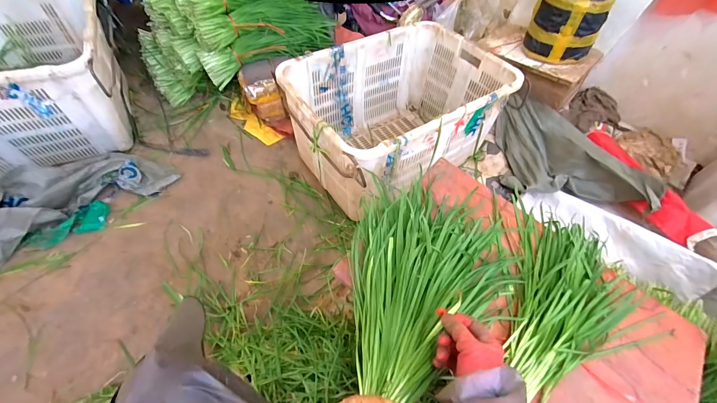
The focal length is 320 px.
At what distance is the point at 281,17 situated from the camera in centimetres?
121.3

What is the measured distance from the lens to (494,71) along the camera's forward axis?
43.66 inches

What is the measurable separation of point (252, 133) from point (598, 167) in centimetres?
127.7

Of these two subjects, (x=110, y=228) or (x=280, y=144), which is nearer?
(x=110, y=228)

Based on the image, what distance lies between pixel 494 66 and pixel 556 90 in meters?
0.329

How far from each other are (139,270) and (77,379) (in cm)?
28.3

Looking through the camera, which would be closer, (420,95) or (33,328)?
(33,328)

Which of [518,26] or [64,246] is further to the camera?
[518,26]

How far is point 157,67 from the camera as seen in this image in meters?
1.246

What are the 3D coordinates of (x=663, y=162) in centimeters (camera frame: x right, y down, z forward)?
(128.1, -16.2, 136.1)

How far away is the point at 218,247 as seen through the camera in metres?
1.004

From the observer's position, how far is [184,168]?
1.136 metres

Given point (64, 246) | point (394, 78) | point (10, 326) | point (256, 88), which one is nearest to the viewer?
point (10, 326)

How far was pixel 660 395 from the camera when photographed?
540 millimetres

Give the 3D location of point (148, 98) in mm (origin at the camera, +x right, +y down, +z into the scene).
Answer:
(-853, -417, 1316)

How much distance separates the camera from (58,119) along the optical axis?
0.939 metres

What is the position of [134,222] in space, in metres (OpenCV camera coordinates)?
(-0.698, 0.066, 1.010)

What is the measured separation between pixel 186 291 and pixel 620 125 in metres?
1.938

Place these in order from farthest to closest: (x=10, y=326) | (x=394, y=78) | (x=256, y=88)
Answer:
(x=394, y=78) > (x=256, y=88) > (x=10, y=326)

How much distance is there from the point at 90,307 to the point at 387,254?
0.847 metres

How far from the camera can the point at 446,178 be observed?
2.398 feet

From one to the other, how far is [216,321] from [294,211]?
1.329 ft

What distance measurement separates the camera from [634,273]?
1.051m
